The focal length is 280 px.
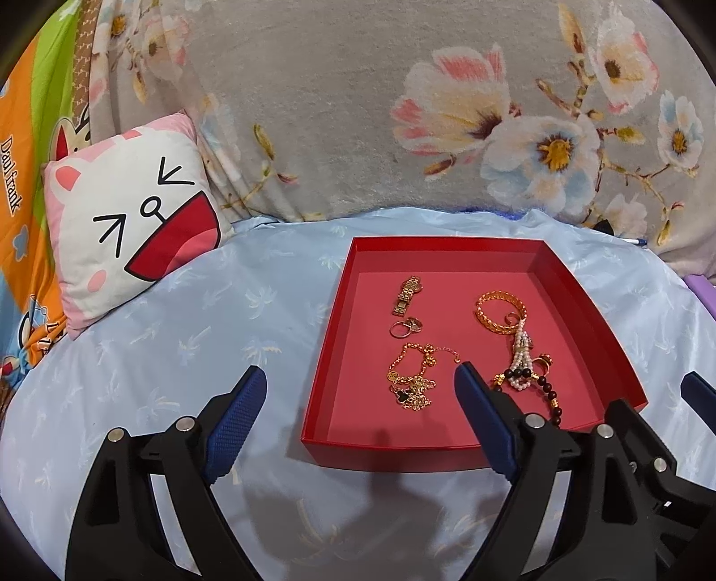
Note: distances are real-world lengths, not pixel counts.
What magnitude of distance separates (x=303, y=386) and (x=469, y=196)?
38.4 cm

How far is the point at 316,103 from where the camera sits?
344mm

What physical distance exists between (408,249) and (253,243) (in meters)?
0.241

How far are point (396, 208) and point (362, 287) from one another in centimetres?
20.3

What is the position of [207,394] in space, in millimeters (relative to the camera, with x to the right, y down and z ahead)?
(-133, 92, 204)

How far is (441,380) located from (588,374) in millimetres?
148

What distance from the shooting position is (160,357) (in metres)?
0.239

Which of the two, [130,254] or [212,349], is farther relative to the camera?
[130,254]

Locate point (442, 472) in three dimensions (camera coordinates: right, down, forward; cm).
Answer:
(5.4, 11.8, 14.4)

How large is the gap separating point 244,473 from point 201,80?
0.577m

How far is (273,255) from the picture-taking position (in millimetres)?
371

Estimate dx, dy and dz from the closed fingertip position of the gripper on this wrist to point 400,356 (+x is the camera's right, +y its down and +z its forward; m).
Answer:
(0.037, 0.022, 0.099)

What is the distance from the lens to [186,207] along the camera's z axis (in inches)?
14.76

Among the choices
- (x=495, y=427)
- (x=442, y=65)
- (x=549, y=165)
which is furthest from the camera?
(x=549, y=165)

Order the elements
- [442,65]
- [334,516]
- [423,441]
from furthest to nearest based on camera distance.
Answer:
[442,65] > [423,441] > [334,516]

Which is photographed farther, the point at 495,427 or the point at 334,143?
the point at 334,143

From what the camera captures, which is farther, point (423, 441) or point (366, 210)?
point (366, 210)

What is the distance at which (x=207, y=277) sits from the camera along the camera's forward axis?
1.175ft

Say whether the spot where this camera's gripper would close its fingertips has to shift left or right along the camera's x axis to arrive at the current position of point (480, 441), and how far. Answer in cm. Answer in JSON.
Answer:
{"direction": "right", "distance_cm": 4.4}

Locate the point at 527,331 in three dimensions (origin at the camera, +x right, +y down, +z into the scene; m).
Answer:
(0.169, 0.042, 0.236)

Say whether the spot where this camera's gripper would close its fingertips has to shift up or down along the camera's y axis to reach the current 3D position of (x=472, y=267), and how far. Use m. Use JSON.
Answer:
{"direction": "up", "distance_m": 0.062}

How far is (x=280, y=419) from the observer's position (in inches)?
7.36

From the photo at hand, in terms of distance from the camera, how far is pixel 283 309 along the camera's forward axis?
29.3cm

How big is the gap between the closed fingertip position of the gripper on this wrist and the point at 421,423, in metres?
0.090

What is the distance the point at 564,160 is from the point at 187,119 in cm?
70.8

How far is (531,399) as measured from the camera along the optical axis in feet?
0.579

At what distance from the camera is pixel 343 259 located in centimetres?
35.9
